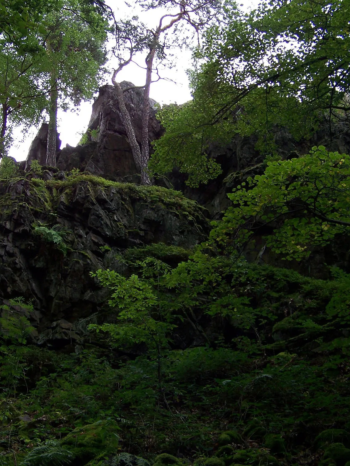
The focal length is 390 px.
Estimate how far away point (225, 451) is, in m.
5.445
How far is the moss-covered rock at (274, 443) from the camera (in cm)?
564.1
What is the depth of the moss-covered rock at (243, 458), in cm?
521.5
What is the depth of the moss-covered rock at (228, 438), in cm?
589.8
